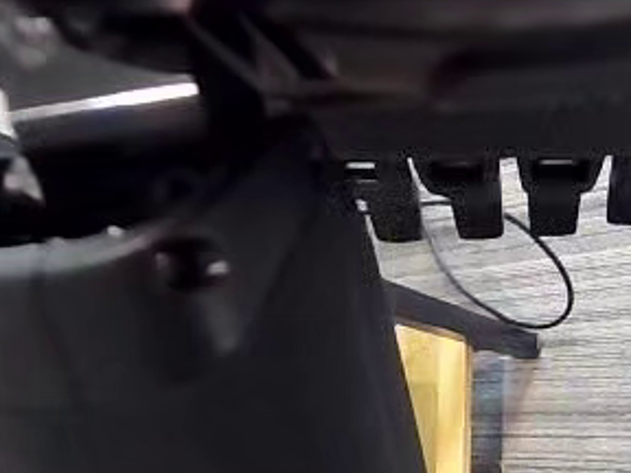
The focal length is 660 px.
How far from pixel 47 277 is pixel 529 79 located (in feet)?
0.124

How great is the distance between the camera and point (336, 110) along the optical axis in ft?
0.205

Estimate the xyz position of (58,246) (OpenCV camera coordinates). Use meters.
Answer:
(-0.016, 0.001, 0.047)

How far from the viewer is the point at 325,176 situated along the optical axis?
64 millimetres

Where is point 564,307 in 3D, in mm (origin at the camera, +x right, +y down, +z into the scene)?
(250, 70, 639)

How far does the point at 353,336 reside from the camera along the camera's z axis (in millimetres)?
61

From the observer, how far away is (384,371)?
0.065 meters

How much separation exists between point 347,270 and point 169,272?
1.8 centimetres

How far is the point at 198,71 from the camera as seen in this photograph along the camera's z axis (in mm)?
57

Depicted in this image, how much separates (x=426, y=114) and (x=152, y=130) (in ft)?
0.075

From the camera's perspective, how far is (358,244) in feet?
0.221

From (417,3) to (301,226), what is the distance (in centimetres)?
2.0

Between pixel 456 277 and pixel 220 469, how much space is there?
0.710 meters

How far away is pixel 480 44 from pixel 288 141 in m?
0.019

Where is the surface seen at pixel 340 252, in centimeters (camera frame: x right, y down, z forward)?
(0.2, 0.2, 6.2)

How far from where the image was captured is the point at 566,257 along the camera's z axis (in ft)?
2.139

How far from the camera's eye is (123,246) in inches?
1.86

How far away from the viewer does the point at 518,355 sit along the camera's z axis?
64.3 centimetres
